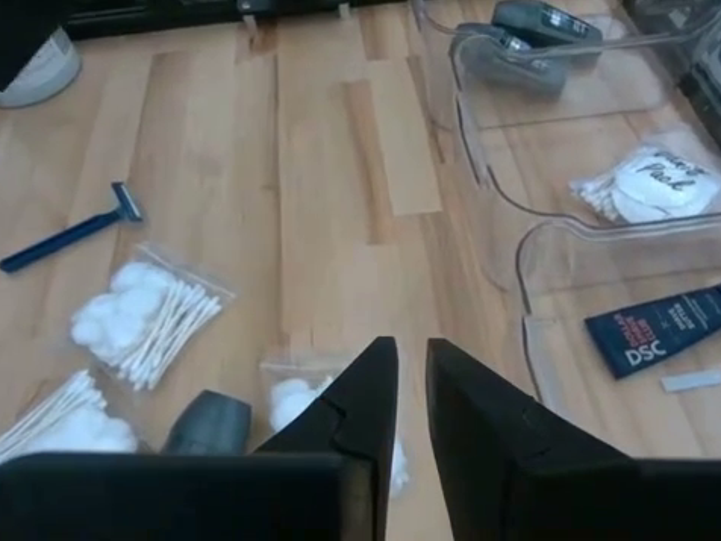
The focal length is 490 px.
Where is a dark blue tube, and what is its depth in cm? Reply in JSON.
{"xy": [647, 331], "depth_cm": 32.7}
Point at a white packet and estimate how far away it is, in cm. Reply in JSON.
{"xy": [658, 187], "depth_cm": 36.6}
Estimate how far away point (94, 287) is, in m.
0.382
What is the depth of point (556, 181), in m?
0.415
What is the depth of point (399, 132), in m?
0.455
